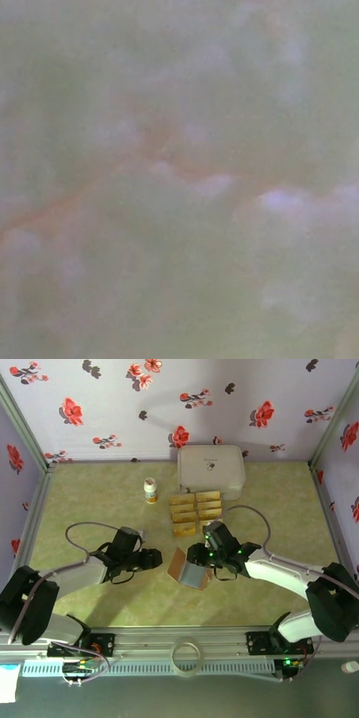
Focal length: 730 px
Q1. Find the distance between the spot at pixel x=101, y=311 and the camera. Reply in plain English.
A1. It's roughly 13.9 centimeters from the lens.

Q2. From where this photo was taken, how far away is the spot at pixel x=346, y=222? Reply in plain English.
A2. Around 18.4 centimeters.

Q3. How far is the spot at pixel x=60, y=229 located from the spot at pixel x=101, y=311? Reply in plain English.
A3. My estimate is 1.8 centimeters.

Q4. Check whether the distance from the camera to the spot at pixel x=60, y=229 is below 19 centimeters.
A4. yes

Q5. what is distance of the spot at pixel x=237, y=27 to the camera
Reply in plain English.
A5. It's roughly 16.8 centimeters from the lens.

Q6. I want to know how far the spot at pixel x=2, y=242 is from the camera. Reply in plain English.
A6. Its depth is about 12.8 centimeters.

